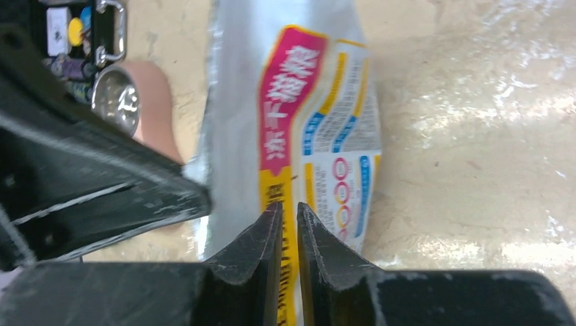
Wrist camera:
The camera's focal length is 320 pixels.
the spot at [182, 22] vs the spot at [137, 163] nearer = spot at [137, 163]
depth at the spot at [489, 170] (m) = 0.328
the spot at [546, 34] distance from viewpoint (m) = 0.297
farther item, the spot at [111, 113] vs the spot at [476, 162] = spot at [111, 113]
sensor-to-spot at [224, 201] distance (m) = 0.152
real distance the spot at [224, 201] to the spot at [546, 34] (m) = 0.338
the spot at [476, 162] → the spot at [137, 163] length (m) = 0.329
